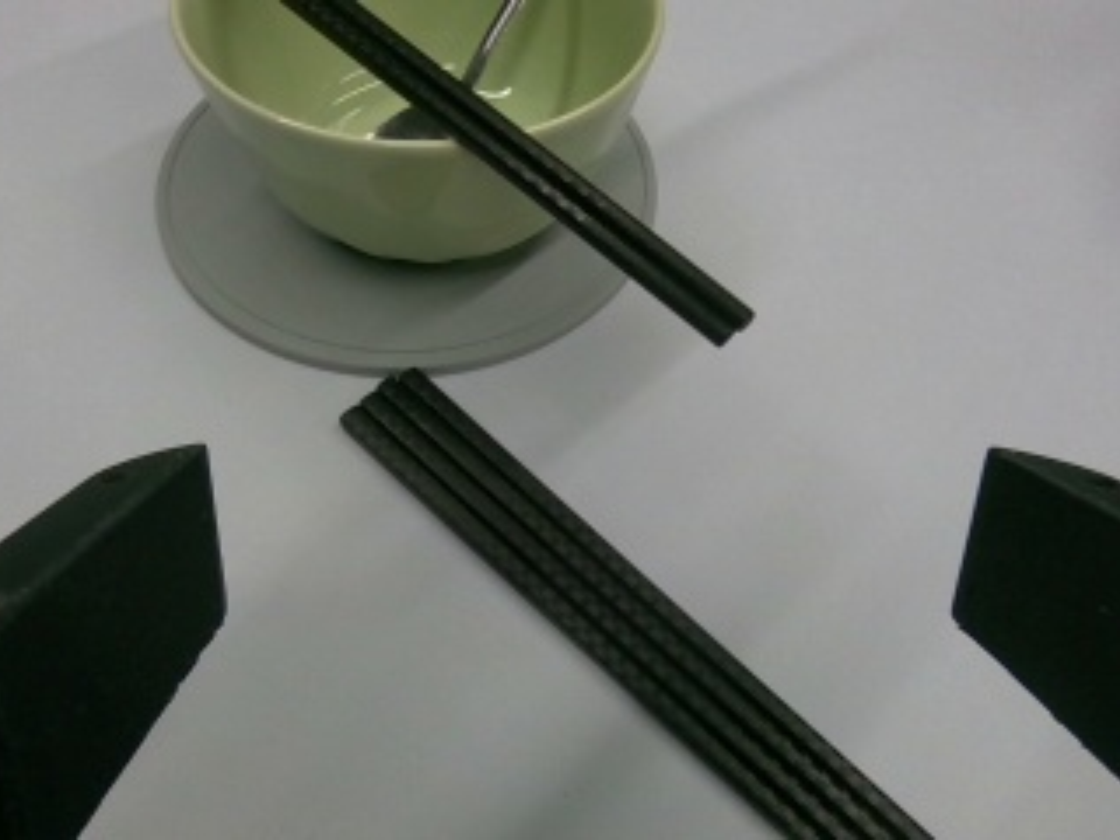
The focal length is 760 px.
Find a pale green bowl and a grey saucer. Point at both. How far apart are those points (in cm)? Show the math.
Pale green bowl: pixel (400, 197), depth: about 17.8 cm
Grey saucer: pixel (355, 313), depth: about 21.6 cm
Difference in the image plane: about 2.9 cm
Depth difference = 21.6 - 17.8 = 3.8 cm
Distance = sqrt(difference in the image plane^2 + depth difference^2) = sqrt(2.9^2 + 3.8^2) = 4.8 cm
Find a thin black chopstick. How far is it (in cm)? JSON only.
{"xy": [369, 40], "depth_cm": 16.1}
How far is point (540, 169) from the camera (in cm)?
15.0
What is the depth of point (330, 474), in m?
0.194
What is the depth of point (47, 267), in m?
0.225
